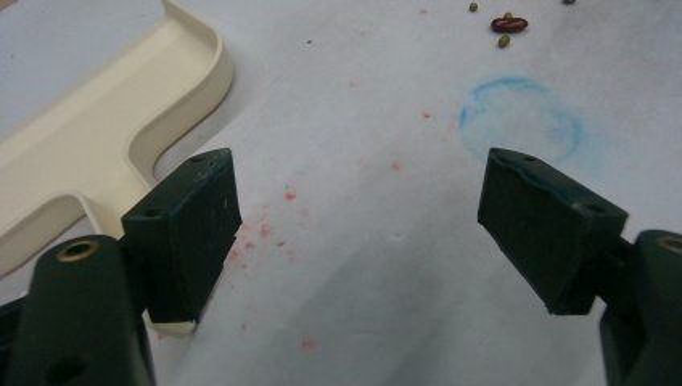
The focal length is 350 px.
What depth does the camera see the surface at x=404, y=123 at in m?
0.154 meters.

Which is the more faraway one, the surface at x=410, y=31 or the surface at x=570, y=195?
The surface at x=410, y=31.

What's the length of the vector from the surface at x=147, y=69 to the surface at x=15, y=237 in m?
0.113 meters.

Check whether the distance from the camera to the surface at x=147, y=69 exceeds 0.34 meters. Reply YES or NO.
NO.

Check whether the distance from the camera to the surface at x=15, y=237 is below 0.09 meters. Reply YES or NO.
NO.

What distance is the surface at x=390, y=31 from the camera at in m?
0.185 meters.

